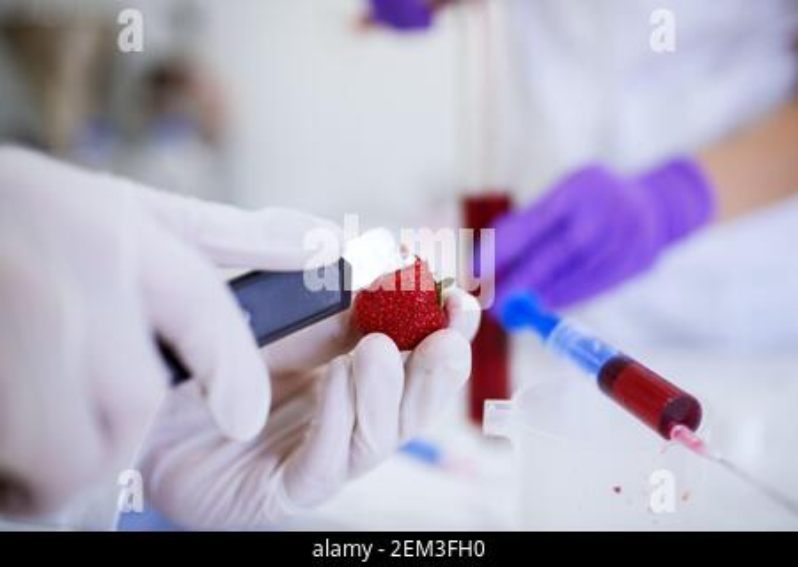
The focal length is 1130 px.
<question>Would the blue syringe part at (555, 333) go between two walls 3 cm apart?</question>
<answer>Yes.</answer>
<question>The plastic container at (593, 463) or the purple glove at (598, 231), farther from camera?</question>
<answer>The purple glove.</answer>
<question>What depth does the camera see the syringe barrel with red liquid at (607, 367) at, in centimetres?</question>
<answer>About 43.6 cm.</answer>
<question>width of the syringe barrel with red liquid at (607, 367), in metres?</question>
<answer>About 0.015 m.</answer>
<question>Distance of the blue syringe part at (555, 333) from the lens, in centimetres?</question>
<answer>About 47.3 cm.</answer>
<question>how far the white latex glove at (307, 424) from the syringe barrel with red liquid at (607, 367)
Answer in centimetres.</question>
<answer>About 11.7 cm.</answer>
